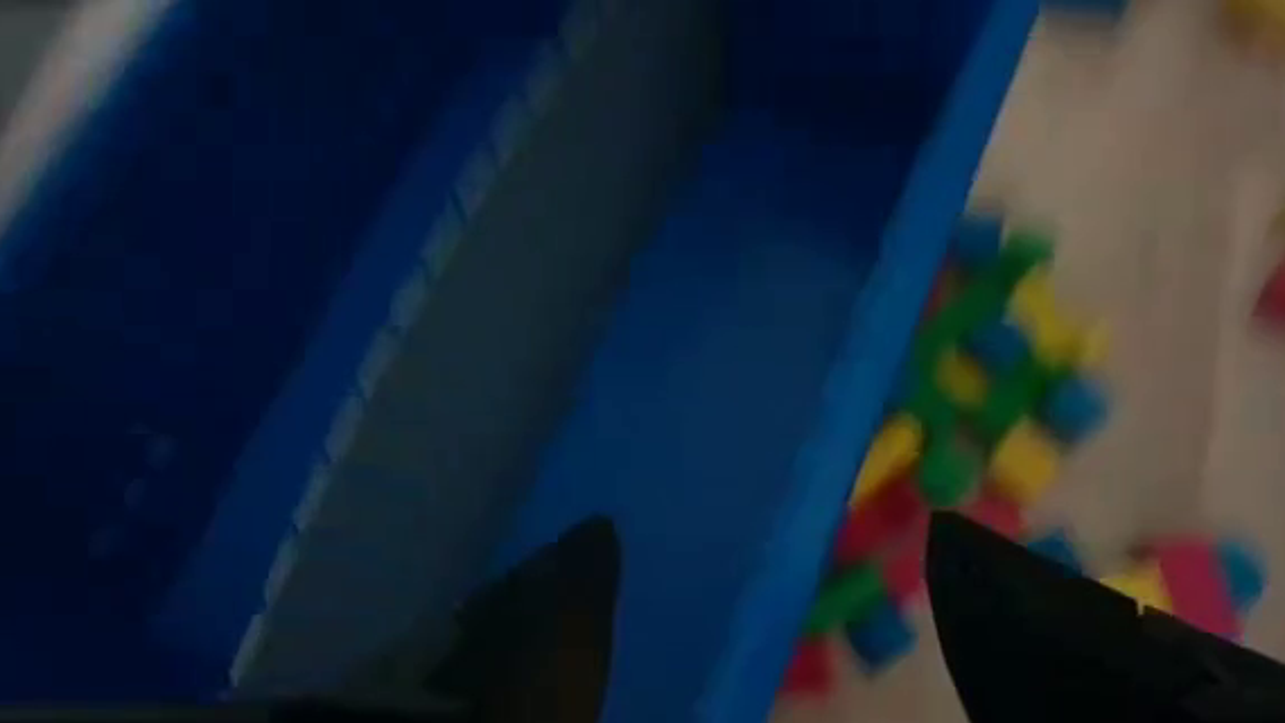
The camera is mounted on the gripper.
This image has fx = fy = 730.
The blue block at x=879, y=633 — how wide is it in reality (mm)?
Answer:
38 millimetres
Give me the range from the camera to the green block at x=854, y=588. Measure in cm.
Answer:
45.5 centimetres
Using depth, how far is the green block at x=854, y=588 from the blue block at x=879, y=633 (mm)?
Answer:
31 millimetres
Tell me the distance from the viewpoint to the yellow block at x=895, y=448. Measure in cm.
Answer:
46.4 centimetres
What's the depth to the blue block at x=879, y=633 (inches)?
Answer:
17.7 inches
